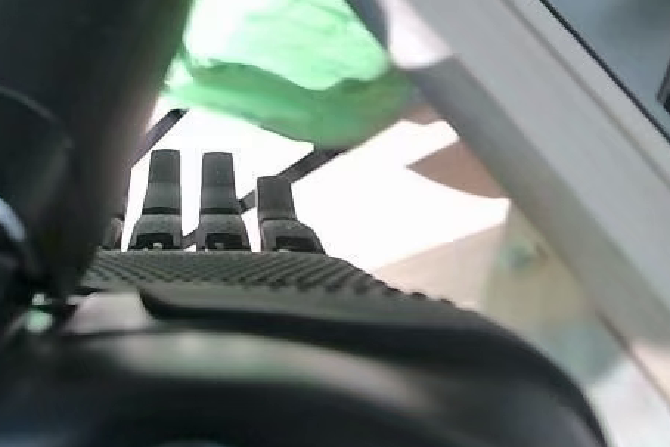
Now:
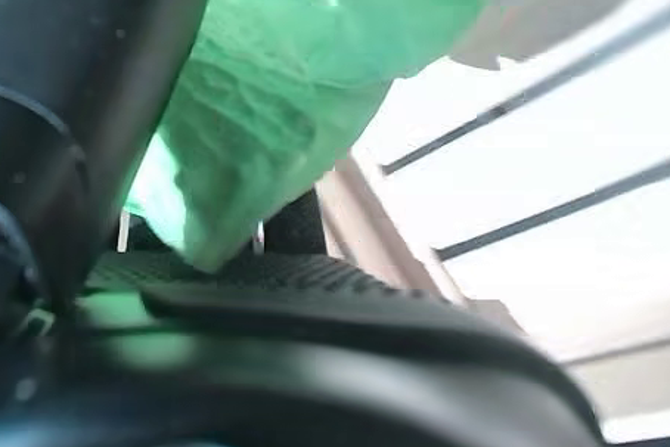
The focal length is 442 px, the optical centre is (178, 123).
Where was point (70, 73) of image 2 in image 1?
on the gripper
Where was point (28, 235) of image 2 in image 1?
on the gripper
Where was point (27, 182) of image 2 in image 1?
on the gripper
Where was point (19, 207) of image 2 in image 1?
on the gripper
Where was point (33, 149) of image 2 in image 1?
on the gripper
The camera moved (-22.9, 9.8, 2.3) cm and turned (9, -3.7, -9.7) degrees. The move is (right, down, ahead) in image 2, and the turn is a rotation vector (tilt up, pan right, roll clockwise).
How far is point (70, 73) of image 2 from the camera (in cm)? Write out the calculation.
Match in image 1: it moves with the camera, so can't triangulate
Depth by eye ≈ 5.8 cm
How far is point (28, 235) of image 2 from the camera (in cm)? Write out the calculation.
Match in image 1: it moves with the camera, so can't triangulate
Depth by eye ≈ 5.2 cm
